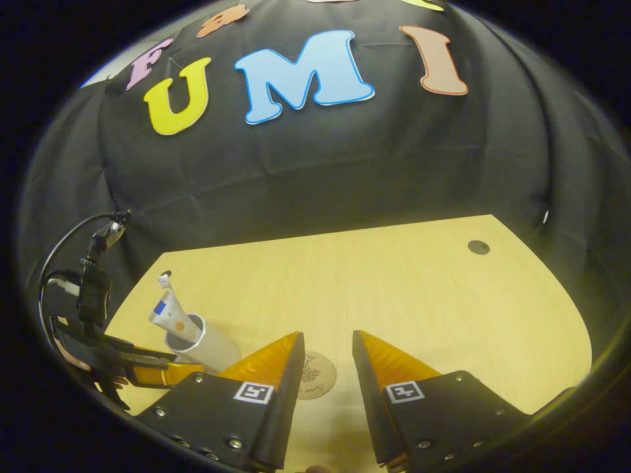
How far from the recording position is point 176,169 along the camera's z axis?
573 mm

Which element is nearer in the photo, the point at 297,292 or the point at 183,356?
the point at 183,356

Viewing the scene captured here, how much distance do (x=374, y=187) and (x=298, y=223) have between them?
0.26 metres

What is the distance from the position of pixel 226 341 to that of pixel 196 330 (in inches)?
2.40

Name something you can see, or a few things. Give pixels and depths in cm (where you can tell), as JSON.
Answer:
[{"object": "cup", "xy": [202, 344], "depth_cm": 19.8}, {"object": "coaster", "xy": [315, 376], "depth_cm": 20.8}, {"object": "toothpaste", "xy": [170, 314]}, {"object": "desk", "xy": [410, 289], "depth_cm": 31.9}]

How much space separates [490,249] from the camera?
341 mm

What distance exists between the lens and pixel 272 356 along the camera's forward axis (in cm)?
10.5

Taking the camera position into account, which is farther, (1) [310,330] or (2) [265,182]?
(2) [265,182]

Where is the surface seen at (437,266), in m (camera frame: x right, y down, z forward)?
(0.231, 0.064, 0.350)

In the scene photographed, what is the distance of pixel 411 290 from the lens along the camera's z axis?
315mm

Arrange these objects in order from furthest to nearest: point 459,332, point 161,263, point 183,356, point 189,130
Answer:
point 161,263 → point 189,130 → point 459,332 → point 183,356

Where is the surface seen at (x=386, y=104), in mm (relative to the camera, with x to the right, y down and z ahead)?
(166, -375, 404)

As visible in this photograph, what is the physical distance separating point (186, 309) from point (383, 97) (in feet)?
2.38

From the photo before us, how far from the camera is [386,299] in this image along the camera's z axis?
0.31 metres

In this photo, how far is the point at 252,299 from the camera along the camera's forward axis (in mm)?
379

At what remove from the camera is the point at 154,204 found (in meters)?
0.64

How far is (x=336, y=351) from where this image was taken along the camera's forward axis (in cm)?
24.4

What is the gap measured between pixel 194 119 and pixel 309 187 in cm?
46.9
